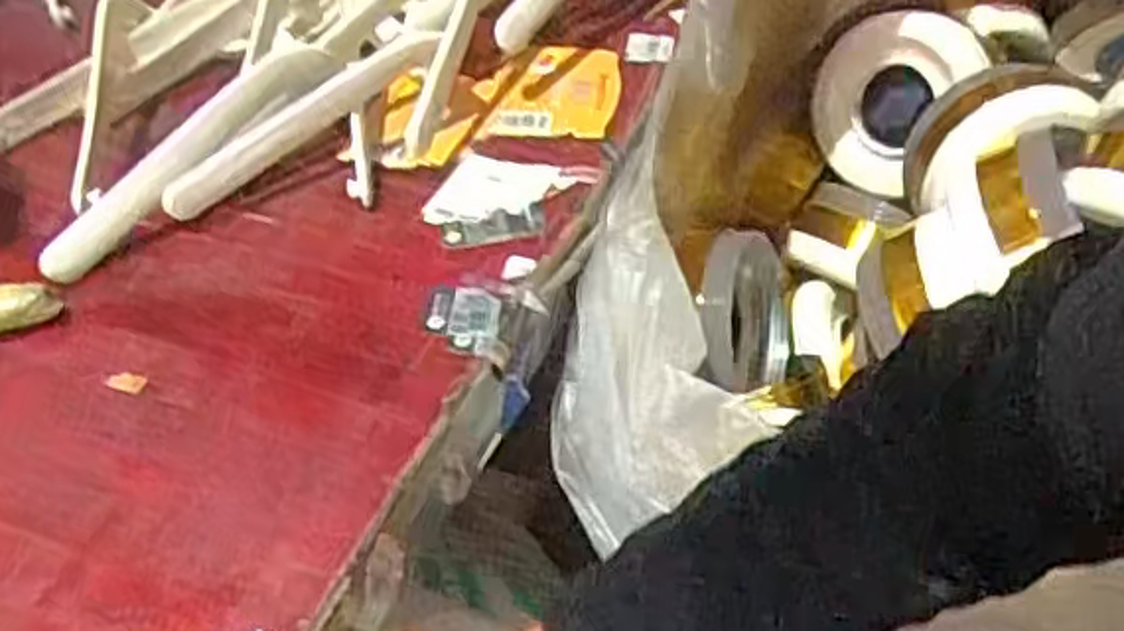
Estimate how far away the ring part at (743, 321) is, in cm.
74.3
